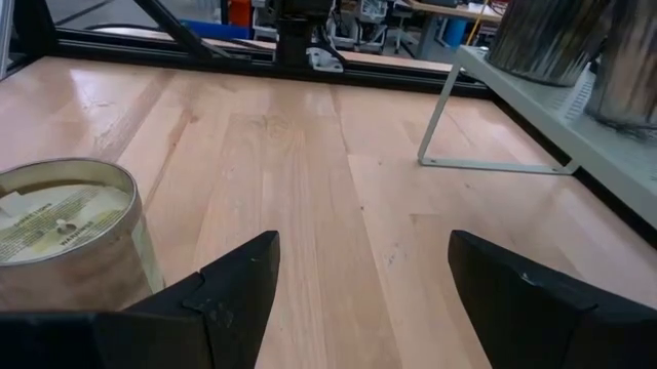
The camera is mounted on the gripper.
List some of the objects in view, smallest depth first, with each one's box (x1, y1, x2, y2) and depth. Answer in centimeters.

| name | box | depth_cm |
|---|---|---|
| metal tin can | [0, 159, 164, 311] | 16.5 |
| white metal shelf rack | [418, 46, 657, 228] | 16.8 |
| metal tin can | [585, 0, 657, 130] | 18.7 |
| metal tin can | [487, 0, 611, 86] | 24.4 |
| blue bin | [181, 19, 250, 40] | 202.8 |
| blue bin | [443, 19, 467, 48] | 343.1 |

